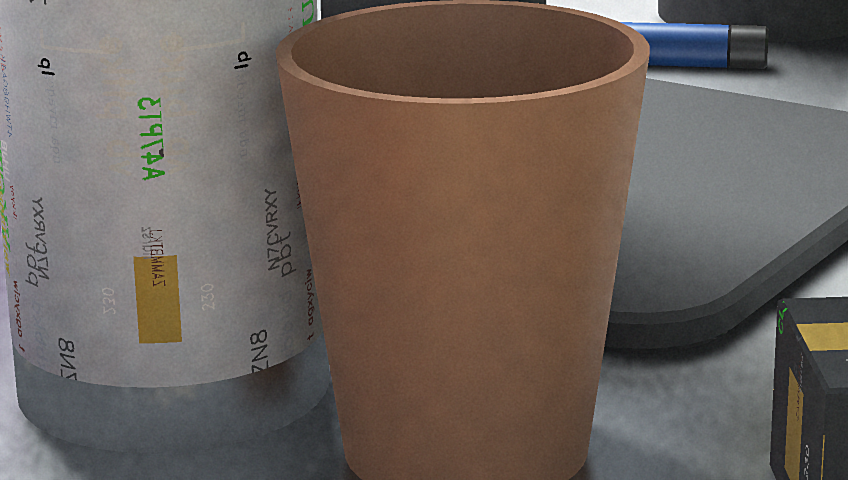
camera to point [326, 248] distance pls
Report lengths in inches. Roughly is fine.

16 inches

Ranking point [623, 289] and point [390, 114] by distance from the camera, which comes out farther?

Point [623, 289]

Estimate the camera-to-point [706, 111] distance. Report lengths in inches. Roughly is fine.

24 inches

